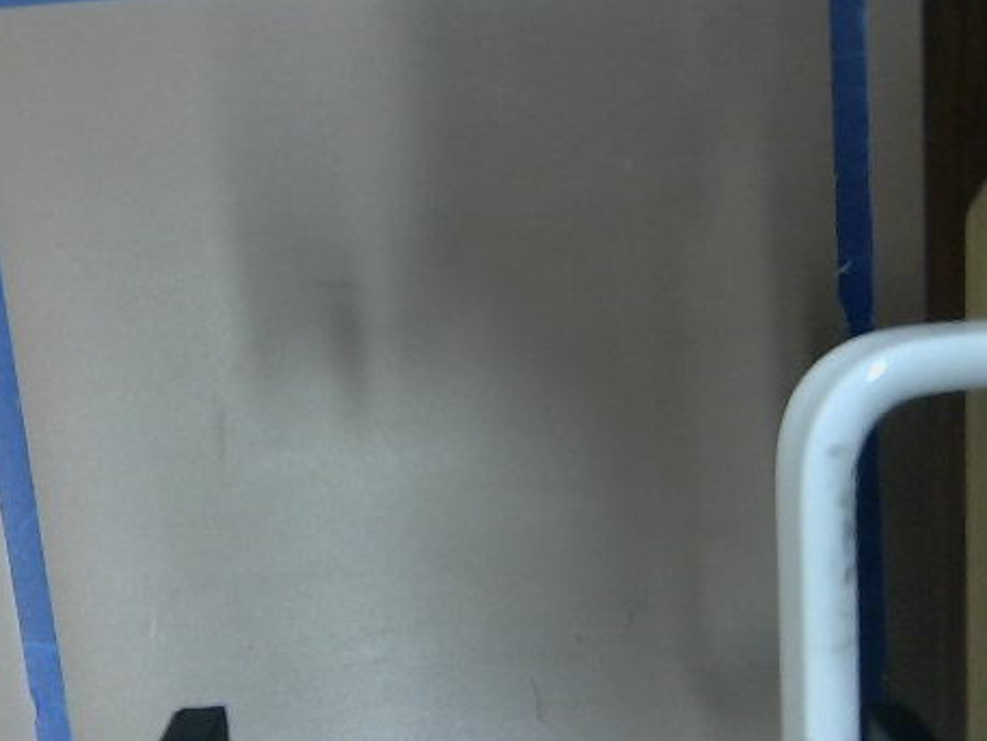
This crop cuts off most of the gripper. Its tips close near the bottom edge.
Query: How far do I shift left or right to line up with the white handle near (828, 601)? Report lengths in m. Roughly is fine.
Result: For the white handle near (828, 601): 0.05 metres right.
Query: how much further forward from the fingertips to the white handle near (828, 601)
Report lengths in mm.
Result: Looks like 14 millimetres.
